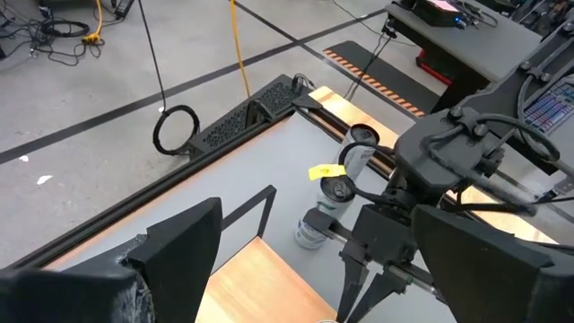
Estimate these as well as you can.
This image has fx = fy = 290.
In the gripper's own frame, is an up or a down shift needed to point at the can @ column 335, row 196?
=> down
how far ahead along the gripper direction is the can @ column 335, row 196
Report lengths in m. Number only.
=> 0.270
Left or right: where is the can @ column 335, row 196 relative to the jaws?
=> right
